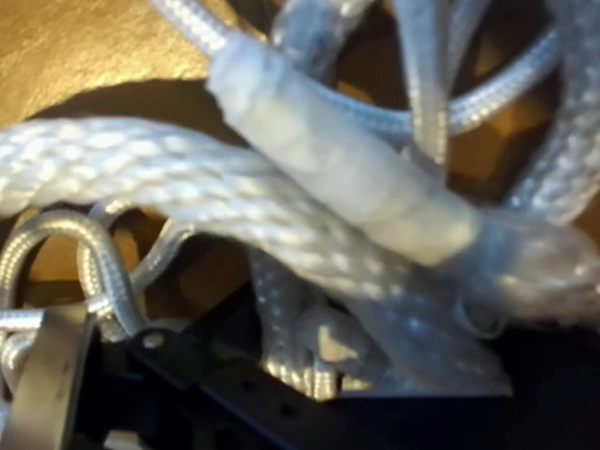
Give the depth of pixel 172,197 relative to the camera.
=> 0.107 m.
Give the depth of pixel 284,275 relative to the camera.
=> 0.121 m.
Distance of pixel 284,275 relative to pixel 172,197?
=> 0.033 m.
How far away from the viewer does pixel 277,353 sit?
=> 0.123 m.
